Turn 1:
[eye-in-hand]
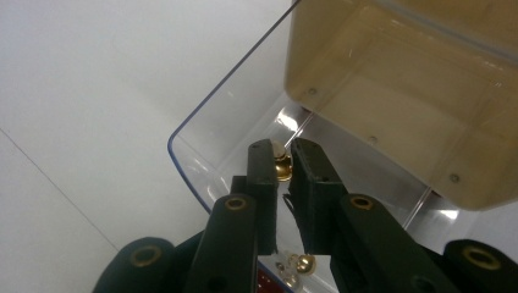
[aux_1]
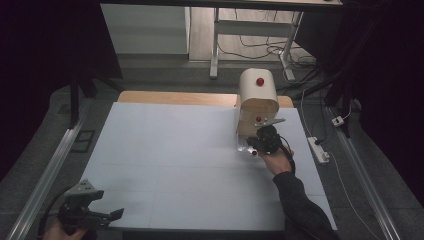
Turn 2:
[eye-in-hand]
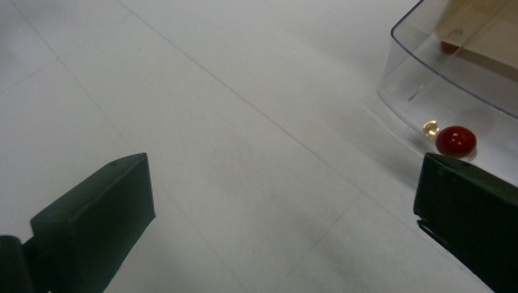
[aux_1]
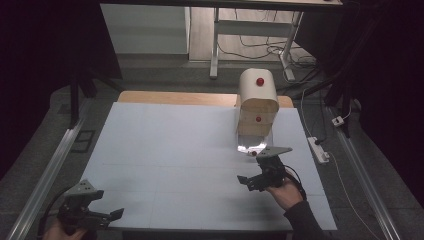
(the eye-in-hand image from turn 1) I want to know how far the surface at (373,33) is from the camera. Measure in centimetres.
18.1 cm

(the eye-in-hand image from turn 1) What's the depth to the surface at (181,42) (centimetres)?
21.9 cm

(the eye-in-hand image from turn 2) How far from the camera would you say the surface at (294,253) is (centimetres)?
15.7 cm

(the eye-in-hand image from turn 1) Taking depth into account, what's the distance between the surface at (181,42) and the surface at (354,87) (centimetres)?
14.3 cm

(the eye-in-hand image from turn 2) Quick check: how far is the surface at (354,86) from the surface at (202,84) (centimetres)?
12.7 cm

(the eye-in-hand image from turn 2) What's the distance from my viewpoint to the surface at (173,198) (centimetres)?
18.3 cm

